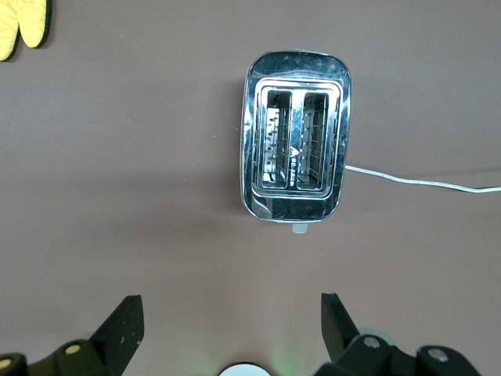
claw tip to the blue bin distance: Blue bin not visible.
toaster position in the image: (296, 144)
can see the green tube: No.
